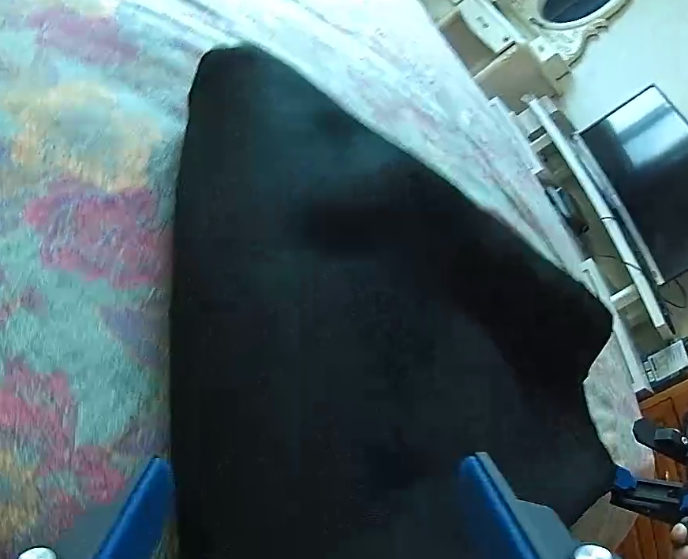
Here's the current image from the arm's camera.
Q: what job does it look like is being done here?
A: handling or folding a cloth
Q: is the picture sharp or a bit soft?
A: a bit soft and grainy
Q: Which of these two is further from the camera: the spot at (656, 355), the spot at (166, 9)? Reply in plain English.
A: The spot at (656, 355) is deeper.
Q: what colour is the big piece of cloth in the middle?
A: the cloth is black.
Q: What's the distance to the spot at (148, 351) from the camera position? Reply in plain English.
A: About 16.2 cm.
